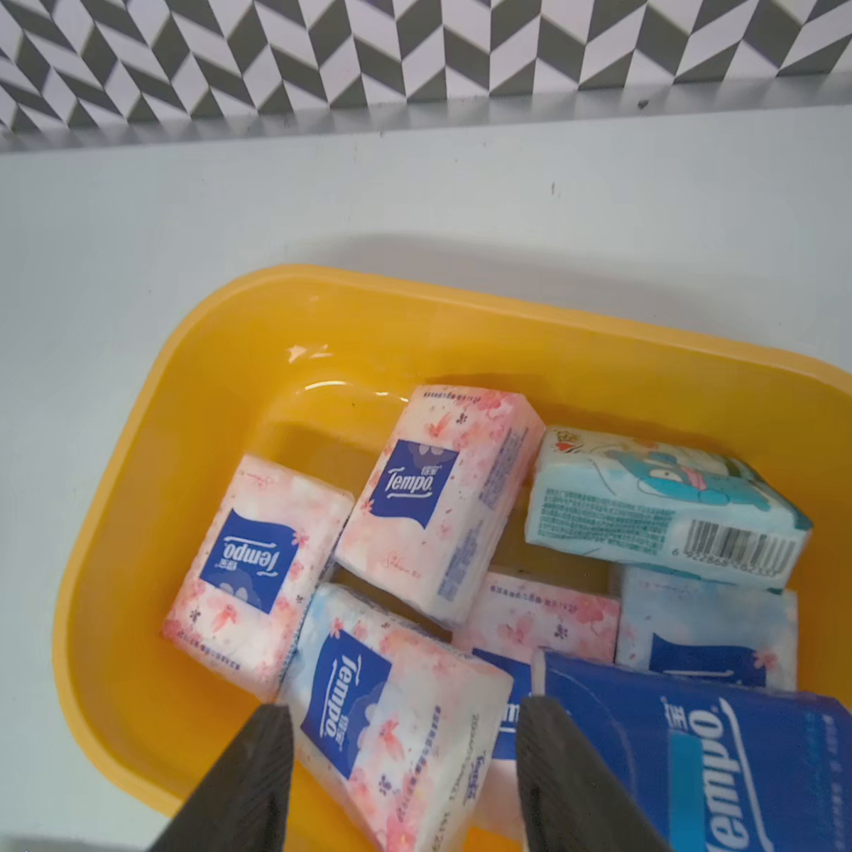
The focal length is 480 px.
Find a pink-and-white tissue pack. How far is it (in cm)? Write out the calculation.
Position in the image: (388, 731)
Edges: (281, 685), (487, 772)
Apparent span = sqrt((487 - 281)^2 + (772 - 685)^2) = 224 px
Real span: about 7.0 cm
Depth = focal length * real span / apparent span = 480 * 7.0 / 224 = 15.0 cm
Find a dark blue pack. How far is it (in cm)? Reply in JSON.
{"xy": [704, 760], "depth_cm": 11.3}
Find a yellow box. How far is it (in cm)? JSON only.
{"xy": [393, 318], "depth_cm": 17.4}
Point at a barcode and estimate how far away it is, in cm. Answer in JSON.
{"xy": [740, 546], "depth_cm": 13.7}
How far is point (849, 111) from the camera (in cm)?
24.1
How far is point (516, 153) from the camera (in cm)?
26.7
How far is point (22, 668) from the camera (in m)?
0.22
